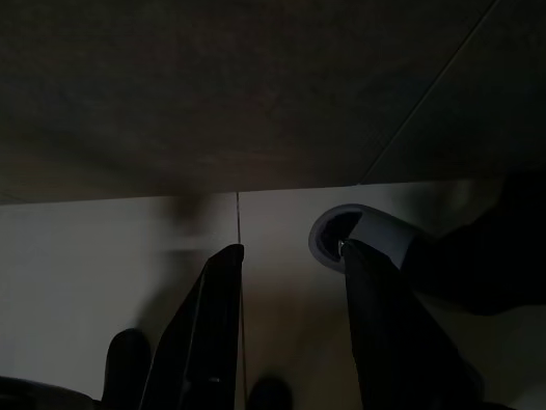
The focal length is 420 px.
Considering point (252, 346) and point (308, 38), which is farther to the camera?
point (252, 346)

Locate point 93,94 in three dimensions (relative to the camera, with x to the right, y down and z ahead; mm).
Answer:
(-140, -86, 321)

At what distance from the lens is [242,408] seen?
645 mm

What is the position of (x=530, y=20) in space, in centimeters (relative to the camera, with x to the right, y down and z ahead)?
(15.9, -11.4, 26.0)

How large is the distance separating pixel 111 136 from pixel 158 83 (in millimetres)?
126

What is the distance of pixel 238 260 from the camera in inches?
4.16

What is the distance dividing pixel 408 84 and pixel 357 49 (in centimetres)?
7.3

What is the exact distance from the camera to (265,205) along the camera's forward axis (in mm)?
689

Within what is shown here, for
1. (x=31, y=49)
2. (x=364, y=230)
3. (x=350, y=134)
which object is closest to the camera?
(x=31, y=49)

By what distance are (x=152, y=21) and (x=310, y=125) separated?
200 millimetres

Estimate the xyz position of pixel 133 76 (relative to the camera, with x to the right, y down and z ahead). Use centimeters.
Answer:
(-10.1, -9.4, 29.9)

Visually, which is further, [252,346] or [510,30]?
[252,346]

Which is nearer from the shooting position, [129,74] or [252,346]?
[129,74]

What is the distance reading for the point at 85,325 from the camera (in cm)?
68.0

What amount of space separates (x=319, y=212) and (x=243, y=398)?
1.014ft

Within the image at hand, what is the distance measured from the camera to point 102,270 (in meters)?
0.69

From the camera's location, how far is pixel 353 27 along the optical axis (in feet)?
0.85

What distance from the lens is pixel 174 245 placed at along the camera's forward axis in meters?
0.69

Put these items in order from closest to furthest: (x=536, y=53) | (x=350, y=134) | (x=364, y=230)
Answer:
(x=536, y=53) < (x=350, y=134) < (x=364, y=230)

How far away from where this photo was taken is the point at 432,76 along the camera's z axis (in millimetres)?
324

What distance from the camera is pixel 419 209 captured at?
0.68 meters

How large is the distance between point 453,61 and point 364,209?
379 millimetres

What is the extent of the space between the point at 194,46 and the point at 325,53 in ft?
0.29
